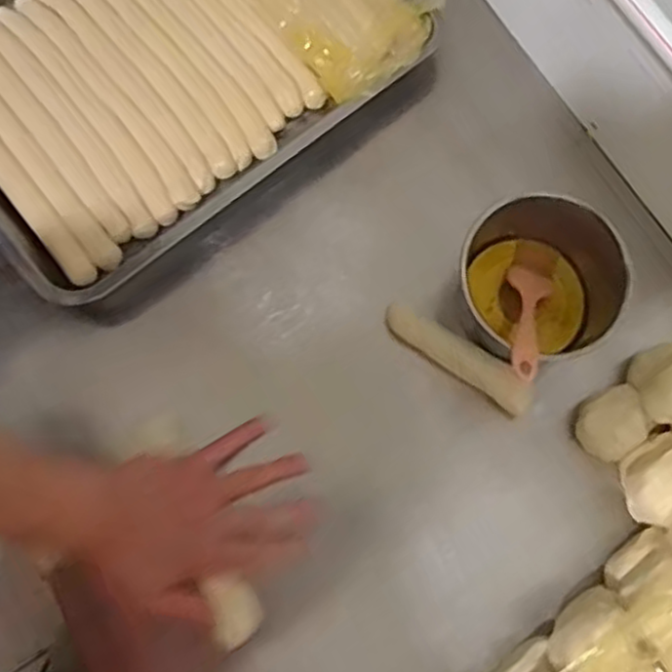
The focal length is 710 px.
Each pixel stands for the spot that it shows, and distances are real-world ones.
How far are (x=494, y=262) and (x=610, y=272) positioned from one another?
10.5 centimetres

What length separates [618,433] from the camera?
1.911 ft

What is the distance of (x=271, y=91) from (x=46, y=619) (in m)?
1.144

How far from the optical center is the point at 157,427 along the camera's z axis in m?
0.614

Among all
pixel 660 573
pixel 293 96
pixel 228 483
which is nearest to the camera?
pixel 660 573

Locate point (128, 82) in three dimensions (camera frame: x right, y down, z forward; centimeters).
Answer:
(-20.0, -25.4, 70.0)

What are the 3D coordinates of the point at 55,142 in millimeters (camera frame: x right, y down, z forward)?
(-259, -189, 692)

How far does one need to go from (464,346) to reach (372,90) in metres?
0.246

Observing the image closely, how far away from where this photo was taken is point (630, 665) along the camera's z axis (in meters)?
0.490

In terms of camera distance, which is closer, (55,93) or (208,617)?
(208,617)

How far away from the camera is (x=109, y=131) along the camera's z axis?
69.1cm

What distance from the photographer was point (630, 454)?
0.582 meters

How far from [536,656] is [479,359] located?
8.78 inches

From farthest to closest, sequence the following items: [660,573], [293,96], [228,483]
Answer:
[293,96] → [228,483] → [660,573]

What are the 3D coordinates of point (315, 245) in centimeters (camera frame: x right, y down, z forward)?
(-1.5, -9.0, 66.9)

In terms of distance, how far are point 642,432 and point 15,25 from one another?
694 mm

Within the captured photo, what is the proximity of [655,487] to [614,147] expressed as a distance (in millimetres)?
322

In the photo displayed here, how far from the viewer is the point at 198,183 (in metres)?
0.649

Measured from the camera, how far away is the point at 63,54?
70.4 centimetres

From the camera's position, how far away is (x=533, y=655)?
21.54 inches

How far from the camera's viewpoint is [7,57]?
2.321 feet

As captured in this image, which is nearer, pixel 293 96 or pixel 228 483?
pixel 228 483
